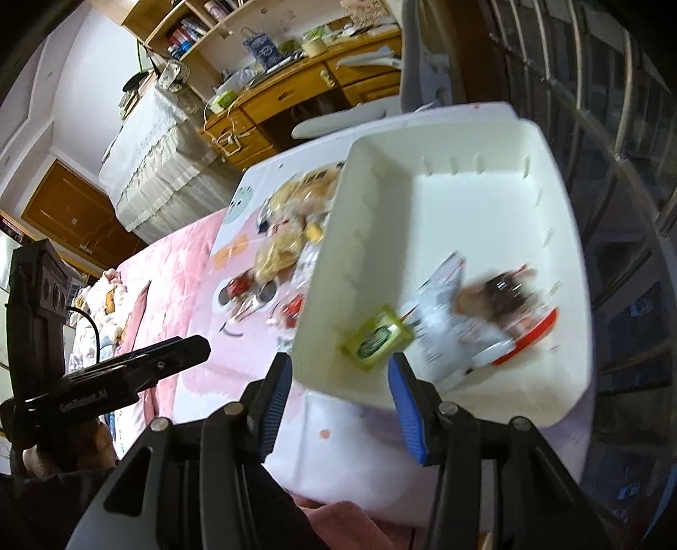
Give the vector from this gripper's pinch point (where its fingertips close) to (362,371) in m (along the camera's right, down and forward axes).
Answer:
(0.024, 0.051, 0.146)

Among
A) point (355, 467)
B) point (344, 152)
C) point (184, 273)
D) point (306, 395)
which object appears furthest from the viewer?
point (184, 273)

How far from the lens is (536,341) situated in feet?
0.655

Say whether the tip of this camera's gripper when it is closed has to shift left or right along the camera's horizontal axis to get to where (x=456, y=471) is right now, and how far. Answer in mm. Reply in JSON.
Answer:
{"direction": "right", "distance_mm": 28}

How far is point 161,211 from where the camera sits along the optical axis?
1.630 m

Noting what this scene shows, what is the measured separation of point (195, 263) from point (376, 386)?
2.669ft

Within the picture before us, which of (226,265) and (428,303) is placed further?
(226,265)

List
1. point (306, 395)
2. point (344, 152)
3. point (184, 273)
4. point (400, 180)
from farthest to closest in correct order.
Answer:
point (184, 273), point (344, 152), point (400, 180), point (306, 395)

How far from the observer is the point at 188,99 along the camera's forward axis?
1.052m

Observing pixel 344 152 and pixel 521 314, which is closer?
pixel 521 314

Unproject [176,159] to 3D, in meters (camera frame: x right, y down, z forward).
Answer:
(-0.987, -0.800, 1.188)

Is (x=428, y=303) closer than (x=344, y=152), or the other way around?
(x=428, y=303)

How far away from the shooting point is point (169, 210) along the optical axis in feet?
5.288

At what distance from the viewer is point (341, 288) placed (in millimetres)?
284

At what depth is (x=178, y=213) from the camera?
1640 millimetres

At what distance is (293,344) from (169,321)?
0.811 m

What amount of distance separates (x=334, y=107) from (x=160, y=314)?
146.4 cm

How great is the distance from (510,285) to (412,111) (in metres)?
0.519

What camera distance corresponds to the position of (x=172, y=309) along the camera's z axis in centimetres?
80.9

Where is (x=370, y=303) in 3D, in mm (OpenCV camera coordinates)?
(36, 14, 305)

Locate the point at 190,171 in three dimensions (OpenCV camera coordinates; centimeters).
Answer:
(-92.7, -74.3, 128.6)

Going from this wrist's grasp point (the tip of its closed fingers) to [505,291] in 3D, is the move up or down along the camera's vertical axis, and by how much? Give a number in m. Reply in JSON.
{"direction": "up", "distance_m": 0.037}

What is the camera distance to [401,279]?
0.298 meters

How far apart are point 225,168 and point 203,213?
41.8 cm

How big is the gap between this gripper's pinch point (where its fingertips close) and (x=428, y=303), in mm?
117

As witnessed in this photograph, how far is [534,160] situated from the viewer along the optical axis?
0.221 meters

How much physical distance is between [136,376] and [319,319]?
177mm
